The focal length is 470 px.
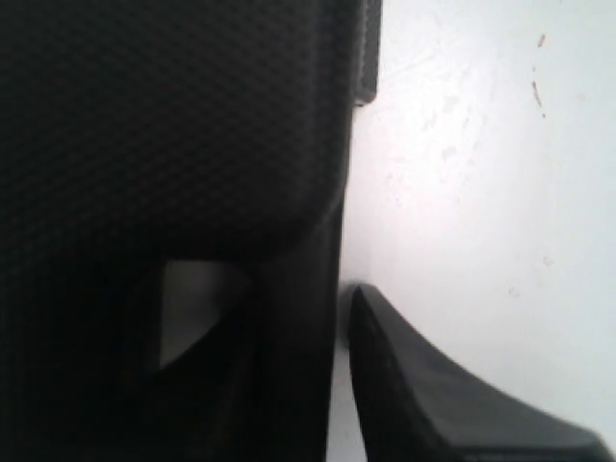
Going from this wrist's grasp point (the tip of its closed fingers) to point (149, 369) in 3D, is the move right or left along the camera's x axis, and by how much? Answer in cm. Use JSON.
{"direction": "left", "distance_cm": 3.7}

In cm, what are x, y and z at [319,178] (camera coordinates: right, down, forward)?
(0.2, -0.5, 6.9)

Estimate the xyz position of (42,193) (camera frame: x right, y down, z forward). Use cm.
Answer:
(-3.6, -0.2, 6.5)

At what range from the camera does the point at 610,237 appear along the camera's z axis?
12.9 cm

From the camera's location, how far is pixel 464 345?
131mm

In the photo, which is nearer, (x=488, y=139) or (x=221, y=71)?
(x=221, y=71)

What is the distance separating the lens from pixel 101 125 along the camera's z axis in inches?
2.54

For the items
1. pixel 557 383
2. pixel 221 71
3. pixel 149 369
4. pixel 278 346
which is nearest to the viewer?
pixel 221 71

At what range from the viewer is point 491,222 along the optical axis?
127 millimetres

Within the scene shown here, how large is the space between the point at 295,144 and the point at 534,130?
8.4 centimetres

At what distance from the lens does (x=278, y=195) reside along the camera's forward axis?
68mm

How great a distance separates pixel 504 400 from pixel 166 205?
5.5 cm

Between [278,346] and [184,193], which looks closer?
[184,193]

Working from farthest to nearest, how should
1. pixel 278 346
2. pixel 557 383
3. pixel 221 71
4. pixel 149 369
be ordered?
pixel 557 383 → pixel 149 369 → pixel 278 346 → pixel 221 71

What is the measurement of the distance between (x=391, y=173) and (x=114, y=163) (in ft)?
0.249

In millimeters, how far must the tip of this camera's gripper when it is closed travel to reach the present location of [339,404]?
23

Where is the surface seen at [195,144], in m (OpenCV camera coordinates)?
(-0.015, -0.009, 0.066)

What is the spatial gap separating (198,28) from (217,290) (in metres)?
0.074

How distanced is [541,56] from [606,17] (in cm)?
1.9

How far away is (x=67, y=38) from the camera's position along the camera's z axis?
2.47 inches

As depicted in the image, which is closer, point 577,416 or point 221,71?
point 221,71

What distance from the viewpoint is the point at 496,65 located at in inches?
4.78

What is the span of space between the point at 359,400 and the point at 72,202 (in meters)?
0.075

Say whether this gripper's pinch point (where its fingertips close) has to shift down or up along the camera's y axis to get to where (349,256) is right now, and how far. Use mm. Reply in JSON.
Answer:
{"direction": "up", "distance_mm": 22}

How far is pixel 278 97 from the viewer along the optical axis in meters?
0.066

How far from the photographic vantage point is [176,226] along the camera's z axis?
0.067 meters

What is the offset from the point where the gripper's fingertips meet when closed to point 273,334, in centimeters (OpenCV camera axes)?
(-0.8, -1.1, -3.3)
